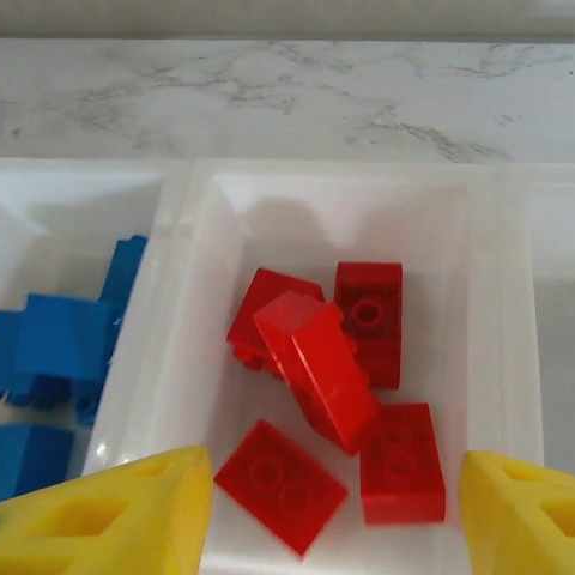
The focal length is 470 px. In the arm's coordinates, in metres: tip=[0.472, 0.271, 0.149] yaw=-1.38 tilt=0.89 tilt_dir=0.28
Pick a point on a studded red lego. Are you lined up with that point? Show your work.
Studded red lego: at (270, 476)
Where the gripper would land if it went straight down: (365, 494)
Gap right in the image: about -0.039 m
Gap up in the image: about 0.008 m
Image right, in the arm's axes = (cos(yaw), sin(yaw)) = (cos(-1.38), sin(-1.38)) = (0.190, -0.982)
Image up, in the arm's axes = (-sin(yaw), cos(yaw)) = (0.982, 0.190)
Move = gap right * image right + gap up * image up = -0.039 * (0.190, -0.982) + 0.008 * (0.982, 0.190) = (0.000, 0.040) m
New position = tip + move = (0.472, 0.271) + (0.000, 0.040) = (0.472, 0.311) m
Length of the move = sqrt(0.000^2 + 0.040^2) = 0.040 m
Lined up (within 0.02 m)? 0.040 >= 0.02, so no
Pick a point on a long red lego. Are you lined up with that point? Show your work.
Long red lego: at (300, 328)
Where the gripper would land if it went straight down: (365, 494)
Gap right in the image: about -0.021 m
Gap up in the image: about 0.055 m
Image right, in the arm's axes = (cos(yaw), sin(yaw)) = (cos(-1.38), sin(-1.38)) = (0.190, -0.982)
Image up, in the arm's axes = (-sin(yaw), cos(yaw)) = (0.982, 0.190)
Move = gap right * image right + gap up * image up = -0.021 * (0.190, -0.982) + 0.055 * (0.982, 0.190) = (0.050, 0.031) m
New position = tip + move = (0.472, 0.271) + (0.050, 0.031) = (0.522, 0.302) m
Length of the move = sqrt(0.050^2 + 0.031^2) = 0.059 m
Lined up (within 0.02 m)? 0.059 >= 0.02, so no
